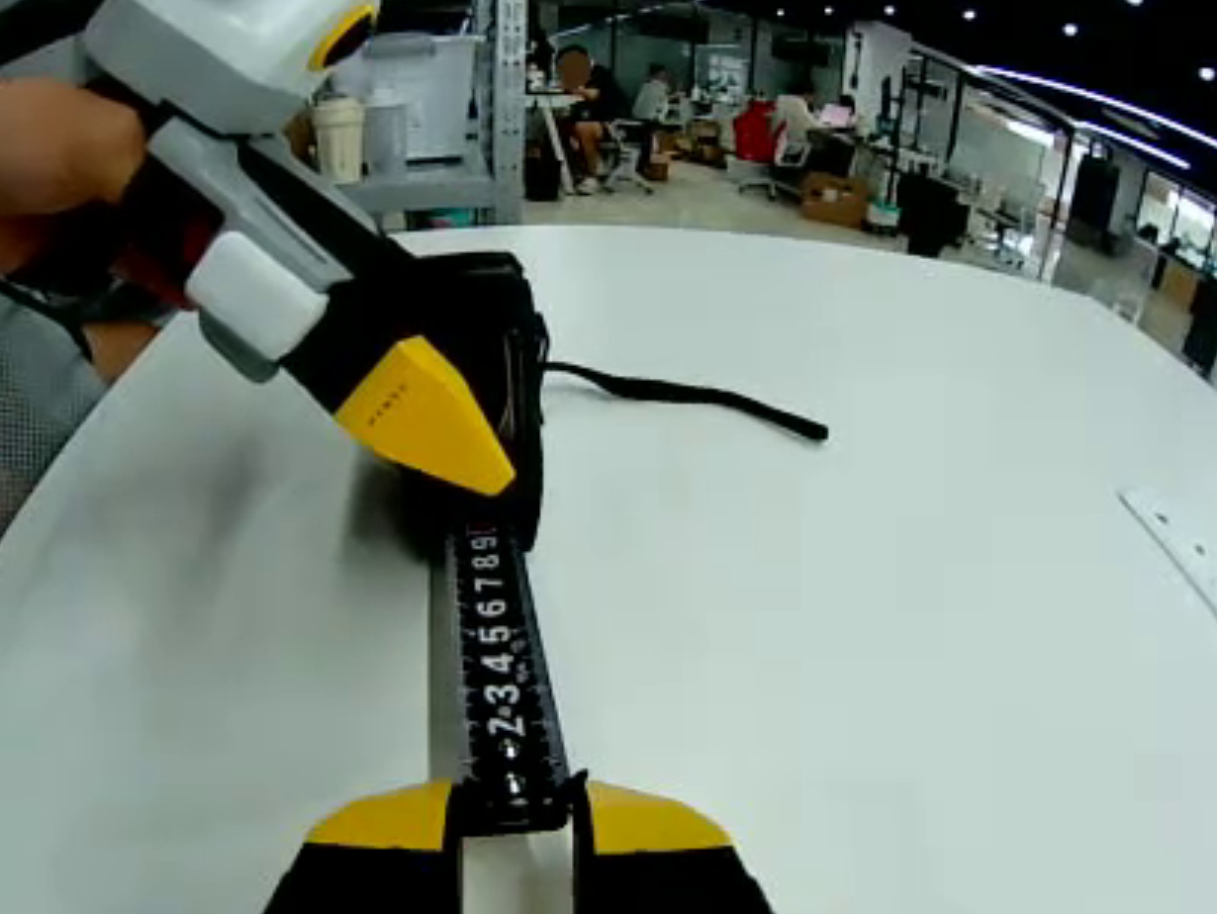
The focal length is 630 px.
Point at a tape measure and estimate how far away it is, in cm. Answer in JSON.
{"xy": [512, 773], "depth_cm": 12.1}
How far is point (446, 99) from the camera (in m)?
1.004
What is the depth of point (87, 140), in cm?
11.8
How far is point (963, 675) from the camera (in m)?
0.163
